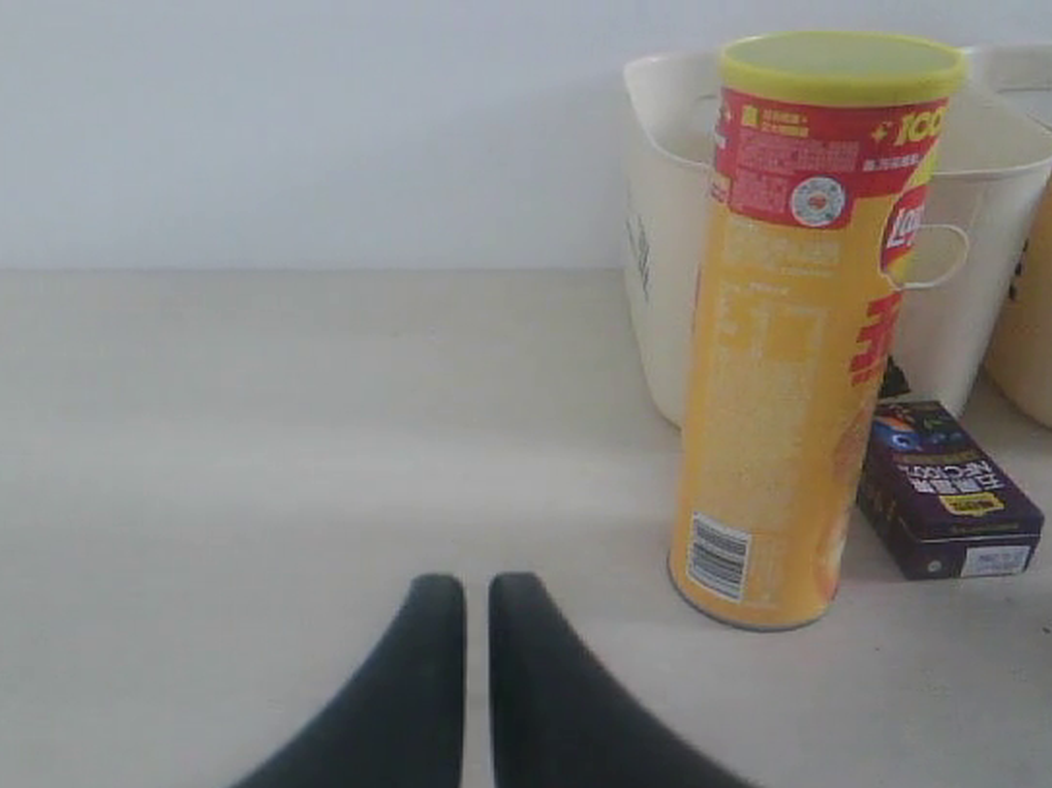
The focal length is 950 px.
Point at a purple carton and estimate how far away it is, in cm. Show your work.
Pixel: (952, 517)
Edge pixels: (887, 548), (986, 455)
Apparent size = √((986 - 887)² + (548 - 455)²) = 136 px
Actual size ≈ 5.7 cm
Distance from the camera = focal length × actual size / apparent size = 950 × 5.7 / 136 = 39.8 cm
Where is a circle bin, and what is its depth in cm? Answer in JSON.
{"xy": [1047, 357], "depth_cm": 46.3}
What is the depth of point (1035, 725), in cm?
32.6
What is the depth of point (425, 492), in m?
0.450
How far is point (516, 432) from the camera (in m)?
0.493
